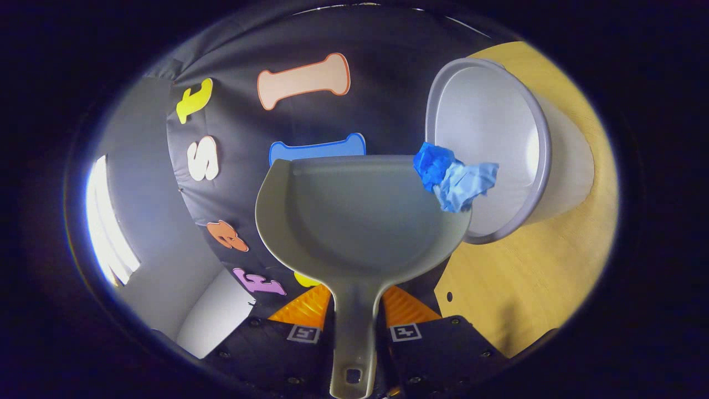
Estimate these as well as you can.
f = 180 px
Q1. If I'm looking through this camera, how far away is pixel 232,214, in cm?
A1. 59.0 cm

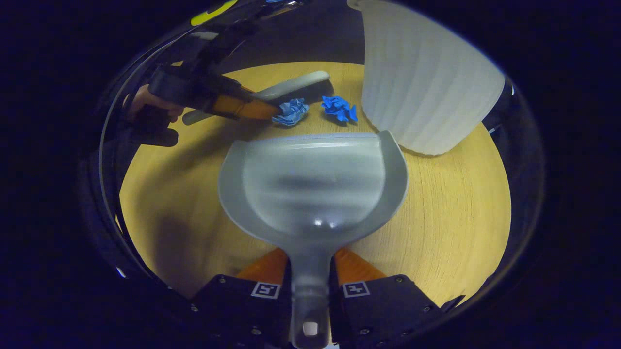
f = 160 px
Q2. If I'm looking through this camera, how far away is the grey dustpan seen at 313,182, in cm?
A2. 17.0 cm

